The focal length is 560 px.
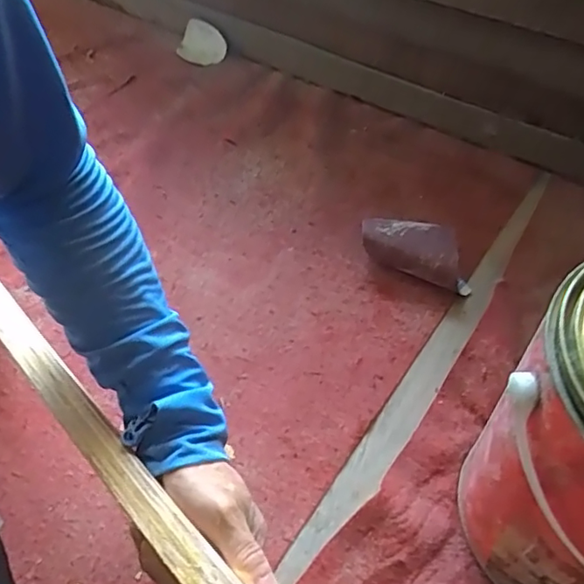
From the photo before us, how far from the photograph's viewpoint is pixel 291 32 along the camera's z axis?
85.9 centimetres

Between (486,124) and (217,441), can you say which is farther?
(486,124)

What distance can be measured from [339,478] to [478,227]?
36.3 centimetres

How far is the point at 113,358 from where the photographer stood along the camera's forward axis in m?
0.384

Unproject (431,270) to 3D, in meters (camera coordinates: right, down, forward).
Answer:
(0.151, -0.023, 0.613)

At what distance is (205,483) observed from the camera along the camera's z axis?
36.5cm

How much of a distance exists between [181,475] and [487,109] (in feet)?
2.055

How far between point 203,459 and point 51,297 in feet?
0.490

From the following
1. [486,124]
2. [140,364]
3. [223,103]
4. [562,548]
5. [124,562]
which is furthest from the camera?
[223,103]

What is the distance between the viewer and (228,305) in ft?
2.046

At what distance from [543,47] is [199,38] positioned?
535 mm

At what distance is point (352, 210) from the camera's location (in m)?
0.737

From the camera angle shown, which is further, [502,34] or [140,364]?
[502,34]

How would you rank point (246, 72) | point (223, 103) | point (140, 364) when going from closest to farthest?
point (140, 364), point (223, 103), point (246, 72)

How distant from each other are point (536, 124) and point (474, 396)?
39.9 cm

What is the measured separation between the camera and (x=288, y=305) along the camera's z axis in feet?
2.036

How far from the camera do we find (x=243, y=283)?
640 millimetres

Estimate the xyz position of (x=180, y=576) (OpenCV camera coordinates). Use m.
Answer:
(-0.066, 0.169, 0.335)

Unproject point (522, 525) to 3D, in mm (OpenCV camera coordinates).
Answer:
(148, 150, 363)

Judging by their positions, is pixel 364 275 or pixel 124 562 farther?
pixel 364 275

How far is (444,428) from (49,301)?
1.184 feet

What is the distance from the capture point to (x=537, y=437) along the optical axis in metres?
0.314

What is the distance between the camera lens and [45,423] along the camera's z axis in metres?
0.541
